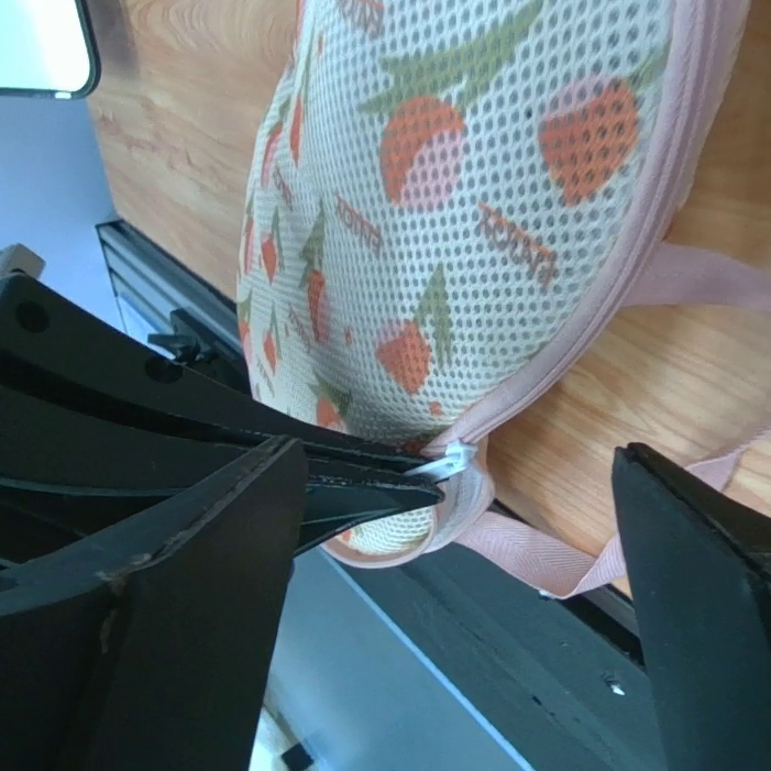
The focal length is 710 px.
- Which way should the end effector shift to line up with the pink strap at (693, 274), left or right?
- right
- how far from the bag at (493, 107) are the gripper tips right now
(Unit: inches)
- 2.8 inches
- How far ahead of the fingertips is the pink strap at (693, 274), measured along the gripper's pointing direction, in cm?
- 4.4 centimeters
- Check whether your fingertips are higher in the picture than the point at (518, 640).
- yes
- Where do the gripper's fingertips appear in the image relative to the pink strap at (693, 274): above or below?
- below
